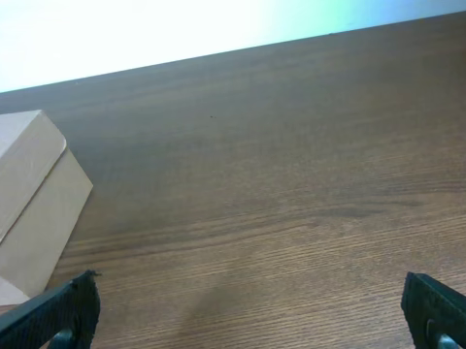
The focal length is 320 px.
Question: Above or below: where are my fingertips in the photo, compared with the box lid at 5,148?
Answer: The fingertips appear below the box lid at 5,148 in the photo.

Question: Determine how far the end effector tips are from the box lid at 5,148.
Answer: Measured from the fingertips, the box lid at 5,148 is 24.2 centimeters away.

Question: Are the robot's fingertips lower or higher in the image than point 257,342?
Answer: The robot's fingertips are higher in the image.

